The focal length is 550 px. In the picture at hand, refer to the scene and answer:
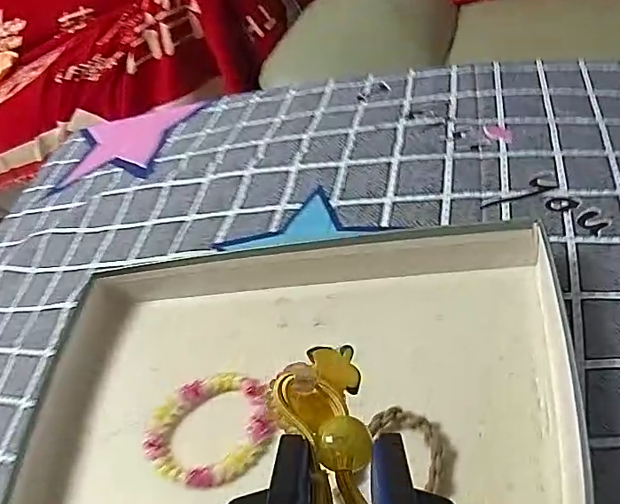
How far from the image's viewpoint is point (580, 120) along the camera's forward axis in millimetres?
368

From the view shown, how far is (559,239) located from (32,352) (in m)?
0.372

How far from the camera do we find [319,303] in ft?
1.026

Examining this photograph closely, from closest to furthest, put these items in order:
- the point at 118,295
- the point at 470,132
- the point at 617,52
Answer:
1. the point at 118,295
2. the point at 470,132
3. the point at 617,52

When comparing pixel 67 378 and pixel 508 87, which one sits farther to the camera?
pixel 508 87

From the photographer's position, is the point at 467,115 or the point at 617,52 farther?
the point at 617,52

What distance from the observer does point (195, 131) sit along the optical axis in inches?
20.38

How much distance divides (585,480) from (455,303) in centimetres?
12.8

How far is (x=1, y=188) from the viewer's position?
1.294 metres

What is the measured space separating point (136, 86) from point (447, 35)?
0.565 m

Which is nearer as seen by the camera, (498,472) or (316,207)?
(498,472)

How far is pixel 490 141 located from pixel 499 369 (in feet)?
0.626

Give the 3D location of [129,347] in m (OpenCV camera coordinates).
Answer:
(-0.118, 0.060, 0.337)

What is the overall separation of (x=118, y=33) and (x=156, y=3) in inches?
14.14

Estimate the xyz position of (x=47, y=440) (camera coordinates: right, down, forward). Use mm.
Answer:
(-157, 107, 283)

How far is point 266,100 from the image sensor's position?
51.8 centimetres

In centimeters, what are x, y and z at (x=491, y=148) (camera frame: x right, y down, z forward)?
(12.9, -7.6, 37.2)

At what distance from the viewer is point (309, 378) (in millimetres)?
132

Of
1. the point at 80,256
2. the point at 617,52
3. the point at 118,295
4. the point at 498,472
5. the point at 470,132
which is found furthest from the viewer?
the point at 617,52

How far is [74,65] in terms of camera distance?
1.088 metres

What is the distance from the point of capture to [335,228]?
0.359 meters

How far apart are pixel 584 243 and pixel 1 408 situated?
1.336ft

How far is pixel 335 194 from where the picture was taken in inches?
15.07
